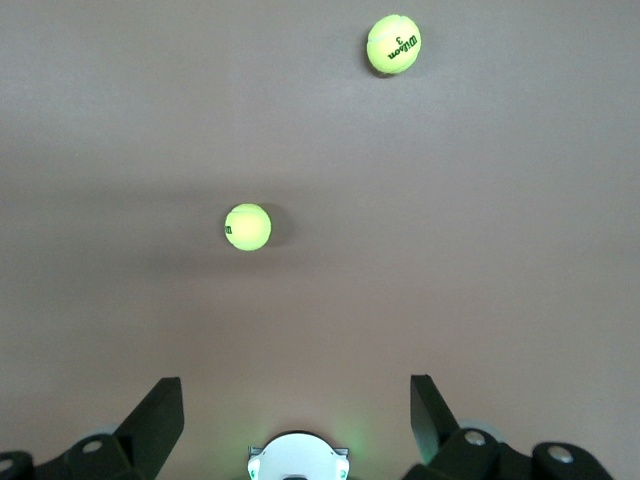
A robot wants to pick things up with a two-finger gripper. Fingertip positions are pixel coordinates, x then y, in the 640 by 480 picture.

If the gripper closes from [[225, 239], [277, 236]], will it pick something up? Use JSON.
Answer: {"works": true}

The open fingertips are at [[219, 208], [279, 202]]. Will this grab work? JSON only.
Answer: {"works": false, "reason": "slips"}

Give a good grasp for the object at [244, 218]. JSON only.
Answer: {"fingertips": [[224, 207], [272, 243]]}

